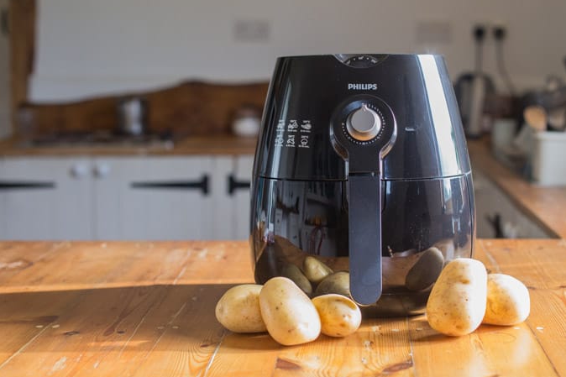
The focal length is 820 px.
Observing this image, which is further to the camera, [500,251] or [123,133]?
[123,133]

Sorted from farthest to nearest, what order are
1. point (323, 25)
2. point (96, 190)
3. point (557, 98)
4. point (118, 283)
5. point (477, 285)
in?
point (323, 25) > point (96, 190) > point (557, 98) > point (118, 283) > point (477, 285)

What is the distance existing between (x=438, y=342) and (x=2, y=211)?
2610 mm

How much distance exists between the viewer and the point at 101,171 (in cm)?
300

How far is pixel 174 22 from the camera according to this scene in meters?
3.63

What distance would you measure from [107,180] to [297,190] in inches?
91.8

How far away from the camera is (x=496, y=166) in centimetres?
249

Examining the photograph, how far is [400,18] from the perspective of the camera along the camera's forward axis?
11.8 feet

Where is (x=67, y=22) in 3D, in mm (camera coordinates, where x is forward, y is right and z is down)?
(3655, -965, -745)

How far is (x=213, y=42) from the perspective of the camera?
3648 mm

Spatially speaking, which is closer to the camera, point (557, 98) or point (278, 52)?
point (557, 98)

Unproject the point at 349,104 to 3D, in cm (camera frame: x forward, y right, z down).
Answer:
(77, 6, -8)

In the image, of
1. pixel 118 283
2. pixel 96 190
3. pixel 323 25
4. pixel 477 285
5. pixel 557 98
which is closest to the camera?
pixel 477 285

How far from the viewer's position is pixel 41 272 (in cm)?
99

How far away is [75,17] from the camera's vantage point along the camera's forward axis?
3.65 m

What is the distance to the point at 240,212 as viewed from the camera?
307 centimetres

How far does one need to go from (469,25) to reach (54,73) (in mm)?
1871

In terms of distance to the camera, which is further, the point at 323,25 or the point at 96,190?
the point at 323,25

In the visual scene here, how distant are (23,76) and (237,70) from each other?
38.0 inches

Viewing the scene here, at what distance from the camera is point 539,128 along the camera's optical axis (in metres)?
2.09

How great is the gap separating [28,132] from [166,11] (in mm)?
821

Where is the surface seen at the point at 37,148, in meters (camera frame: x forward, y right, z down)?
(3.07, -0.93, -0.15)

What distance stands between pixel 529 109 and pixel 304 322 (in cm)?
160
